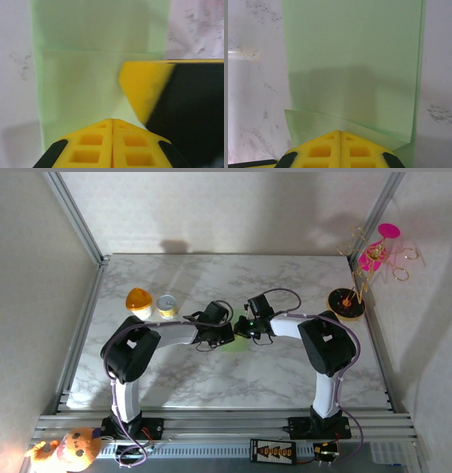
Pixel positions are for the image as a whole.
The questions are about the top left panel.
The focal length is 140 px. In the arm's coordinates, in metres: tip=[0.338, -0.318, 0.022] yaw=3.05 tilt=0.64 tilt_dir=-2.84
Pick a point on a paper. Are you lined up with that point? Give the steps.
Paper: pixel (94, 80)
Where the gripper would land if lowered straight down: (105, 120)
Gap right in the image ≈ -0.009 m
Gap up in the image ≈ 0.031 m
Image right, in the arm's axes = (cos(yaw), sin(yaw)) = (cos(3.05), sin(3.05)) = (-0.996, 0.091)
Image up, in the arm's axes = (-sin(yaw), cos(yaw)) = (-0.091, -0.996)
Move = gap right × image right + gap up × image up = -0.009 × (-0.996, 0.091) + 0.031 × (-0.091, -0.996) = (0.006, -0.032) m
Target = tip + move = (0.338, -0.318) + (0.006, -0.032) = (0.344, -0.350) m
Distance to move = √(0.006² + (-0.032)²) = 0.033 m
Lined up (within 0.02 m)? 0.033 ≥ 0.02, so no
